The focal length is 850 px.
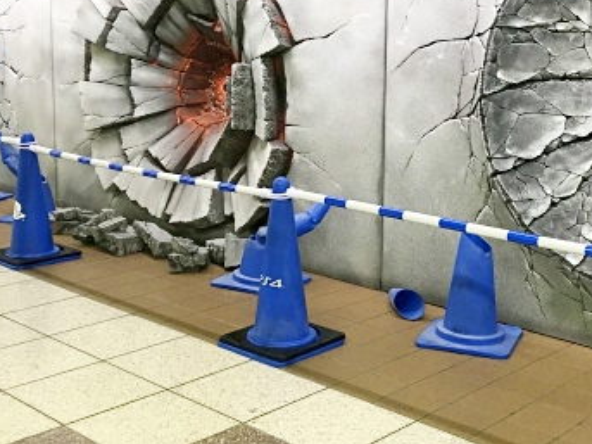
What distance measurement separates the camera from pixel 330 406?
382 cm

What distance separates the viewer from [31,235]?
617cm

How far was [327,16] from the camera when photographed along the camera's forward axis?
5.39 metres

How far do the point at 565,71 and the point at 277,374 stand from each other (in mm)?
2183

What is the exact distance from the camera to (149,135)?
684 cm

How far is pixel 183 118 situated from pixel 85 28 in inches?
44.7

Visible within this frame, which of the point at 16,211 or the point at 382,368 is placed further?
the point at 16,211

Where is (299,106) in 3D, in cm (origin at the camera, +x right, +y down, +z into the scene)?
(2, -77, 565)

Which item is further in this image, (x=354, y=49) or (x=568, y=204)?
(x=354, y=49)

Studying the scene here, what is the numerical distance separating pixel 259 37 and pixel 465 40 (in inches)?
60.3

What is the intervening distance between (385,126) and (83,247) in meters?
2.72

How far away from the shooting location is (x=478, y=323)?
4477 mm

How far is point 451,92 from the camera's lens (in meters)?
4.79

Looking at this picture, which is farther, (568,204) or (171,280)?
(171,280)

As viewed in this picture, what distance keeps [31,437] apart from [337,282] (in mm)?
2536

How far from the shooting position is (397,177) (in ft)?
16.9

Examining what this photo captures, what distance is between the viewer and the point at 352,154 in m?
5.39

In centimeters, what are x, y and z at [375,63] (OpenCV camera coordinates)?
(49, -98, 518)

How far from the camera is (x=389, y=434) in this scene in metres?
3.54

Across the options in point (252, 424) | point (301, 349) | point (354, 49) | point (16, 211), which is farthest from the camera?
point (16, 211)

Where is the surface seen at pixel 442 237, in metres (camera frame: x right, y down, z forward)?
(0.87, 0.09, 5.02)

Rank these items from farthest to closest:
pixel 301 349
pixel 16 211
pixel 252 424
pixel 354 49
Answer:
1. pixel 16 211
2. pixel 354 49
3. pixel 301 349
4. pixel 252 424

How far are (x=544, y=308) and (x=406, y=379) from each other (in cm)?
102
